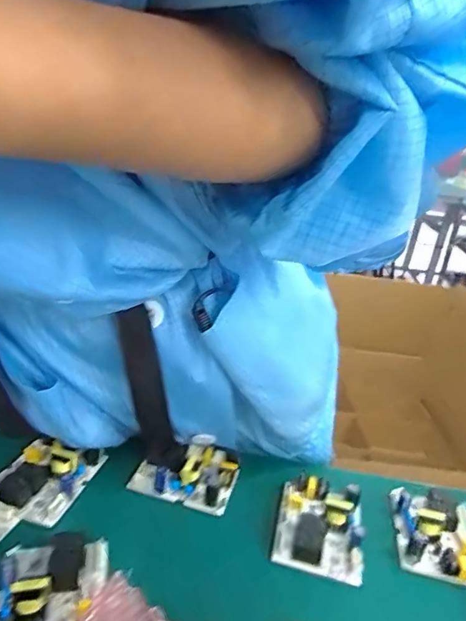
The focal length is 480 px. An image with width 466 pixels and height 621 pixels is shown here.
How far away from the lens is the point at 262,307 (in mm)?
349

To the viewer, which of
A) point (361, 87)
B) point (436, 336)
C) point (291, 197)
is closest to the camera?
point (361, 87)

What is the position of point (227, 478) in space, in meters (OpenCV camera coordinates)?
(-0.004, 0.139, 0.397)

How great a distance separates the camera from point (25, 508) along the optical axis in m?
0.351

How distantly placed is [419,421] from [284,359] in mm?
857

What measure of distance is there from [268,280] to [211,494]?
0.177 metres

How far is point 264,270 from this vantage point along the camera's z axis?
1.175ft

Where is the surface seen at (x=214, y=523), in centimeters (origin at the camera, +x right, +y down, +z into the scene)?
(-1.8, 20.0, 45.3)

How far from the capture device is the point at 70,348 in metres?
0.339

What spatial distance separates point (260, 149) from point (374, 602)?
39.8 centimetres

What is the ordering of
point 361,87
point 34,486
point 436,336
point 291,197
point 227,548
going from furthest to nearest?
point 436,336
point 227,548
point 34,486
point 291,197
point 361,87

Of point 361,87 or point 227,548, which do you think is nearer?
point 361,87

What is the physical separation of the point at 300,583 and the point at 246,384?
212 millimetres

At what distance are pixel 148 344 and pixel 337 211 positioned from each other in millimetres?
157

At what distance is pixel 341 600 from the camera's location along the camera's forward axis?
0.417 metres

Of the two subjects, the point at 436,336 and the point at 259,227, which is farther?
the point at 436,336

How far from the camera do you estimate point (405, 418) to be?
112.3 centimetres

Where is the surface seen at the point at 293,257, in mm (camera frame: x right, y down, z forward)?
(30, -26, 234)

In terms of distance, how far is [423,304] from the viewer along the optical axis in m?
1.112

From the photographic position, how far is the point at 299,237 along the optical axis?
0.764 ft

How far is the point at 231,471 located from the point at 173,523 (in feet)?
0.311

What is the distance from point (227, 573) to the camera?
0.436 meters

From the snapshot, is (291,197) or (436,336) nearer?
(291,197)
